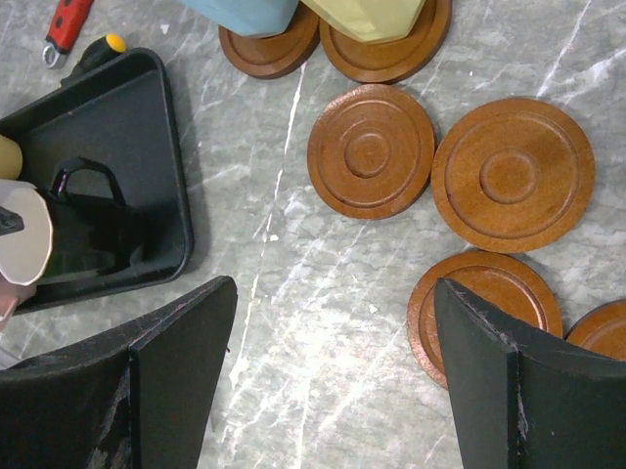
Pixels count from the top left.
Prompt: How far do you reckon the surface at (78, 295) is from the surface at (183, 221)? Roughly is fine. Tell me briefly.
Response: About 19 cm.

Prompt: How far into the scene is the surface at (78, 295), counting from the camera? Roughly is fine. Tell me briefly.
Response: Approximately 51 cm.

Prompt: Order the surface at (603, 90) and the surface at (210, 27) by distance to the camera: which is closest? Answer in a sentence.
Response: The surface at (603, 90) is the nearer one.

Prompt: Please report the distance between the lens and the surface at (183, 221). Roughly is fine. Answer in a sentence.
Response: The surface at (183, 221) sits about 42 cm away.

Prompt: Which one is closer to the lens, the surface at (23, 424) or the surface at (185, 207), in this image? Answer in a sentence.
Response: The surface at (23, 424) is nearer the lens.

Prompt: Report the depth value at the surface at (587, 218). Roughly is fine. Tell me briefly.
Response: Roughly 27 cm.

